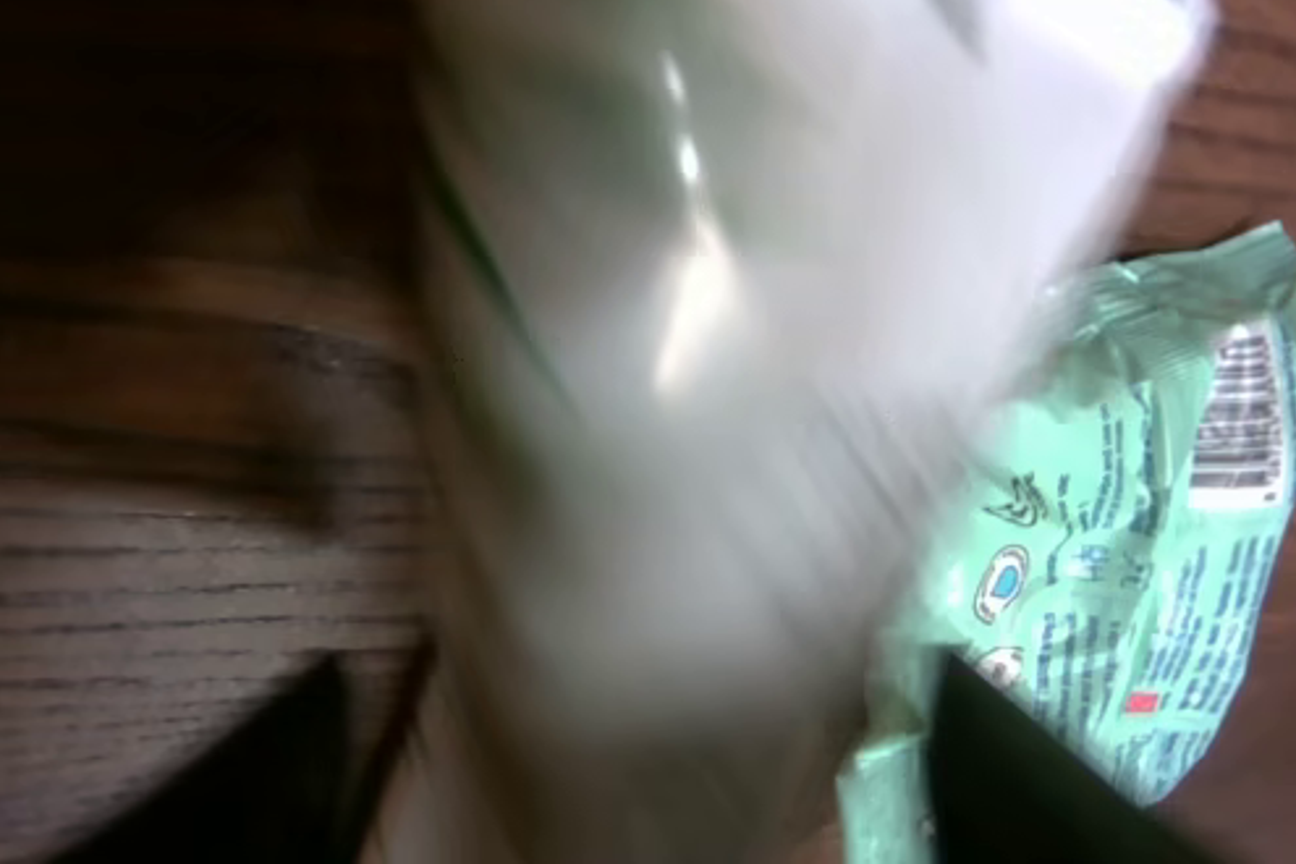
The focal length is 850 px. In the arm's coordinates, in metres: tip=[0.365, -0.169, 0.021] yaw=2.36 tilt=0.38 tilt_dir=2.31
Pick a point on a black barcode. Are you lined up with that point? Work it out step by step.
Black barcode: at (1237, 441)
Going straight down, the gripper lands at: (546, 572)
Gap right in the image ≈ 0.106 m
Gap up in the image ≈ 0.008 m
Image right, in the arm's axes = (cos(yaw), sin(yaw)) = (cos(2.36), sin(2.36)) = (-0.710, 0.704)
Image up, in the arm's axes = (-sin(yaw), cos(yaw)) = (-0.704, -0.710)
Move = gap right × image right + gap up × image up = 0.106 × (-0.710, 0.704) + 0.008 × (-0.704, -0.710) = (-0.081, 0.069) m
Target = tip + move = (0.365, -0.169) + (-0.081, 0.069) = (0.284, -0.100) m
Length of the move = √((-0.081)² + 0.069²) = 0.106 m
Lined up (within 0.02 m)? 0.106 ≥ 0.02, so no
